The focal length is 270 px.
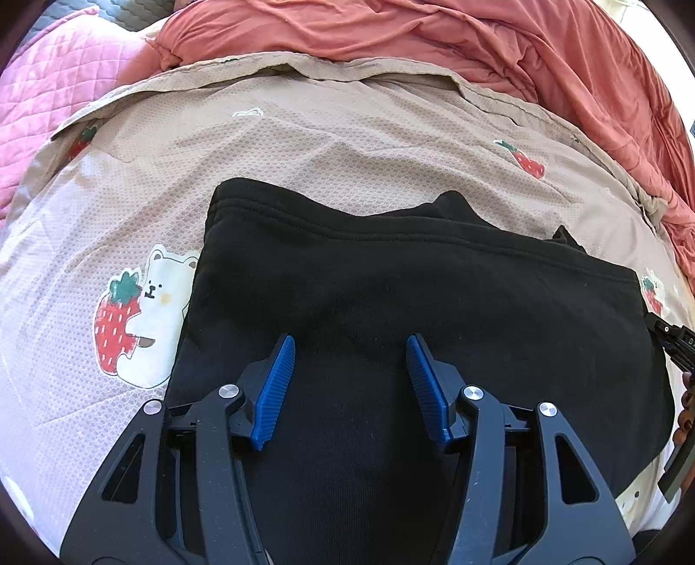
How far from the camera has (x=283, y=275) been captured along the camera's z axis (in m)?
0.119

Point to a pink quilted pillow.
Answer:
(47, 100)

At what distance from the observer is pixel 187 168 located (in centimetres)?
17.8

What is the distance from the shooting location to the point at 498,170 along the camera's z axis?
0.709 ft

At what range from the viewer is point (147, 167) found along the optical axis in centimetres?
17.9

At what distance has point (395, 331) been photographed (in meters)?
0.113

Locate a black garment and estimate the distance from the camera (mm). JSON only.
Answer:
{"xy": [413, 304], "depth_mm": 120}

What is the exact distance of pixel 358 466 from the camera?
83mm

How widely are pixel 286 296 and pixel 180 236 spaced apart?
0.320ft

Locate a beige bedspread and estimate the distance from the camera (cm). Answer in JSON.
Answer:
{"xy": [303, 144], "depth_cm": 19.5}

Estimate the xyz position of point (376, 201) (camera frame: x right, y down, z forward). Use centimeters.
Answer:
(2.0, -5.2, 17.8)

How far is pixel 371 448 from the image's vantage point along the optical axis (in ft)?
0.286

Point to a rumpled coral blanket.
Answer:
(434, 39)

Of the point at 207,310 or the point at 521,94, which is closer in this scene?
the point at 207,310

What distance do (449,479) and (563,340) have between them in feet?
0.334

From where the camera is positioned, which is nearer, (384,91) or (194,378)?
(194,378)

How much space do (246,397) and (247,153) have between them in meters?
0.187

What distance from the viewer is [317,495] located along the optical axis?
0.075m

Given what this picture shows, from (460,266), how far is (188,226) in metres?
0.170

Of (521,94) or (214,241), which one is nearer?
(214,241)

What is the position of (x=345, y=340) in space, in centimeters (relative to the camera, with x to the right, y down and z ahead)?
(-0.1, 2.6, 11.1)
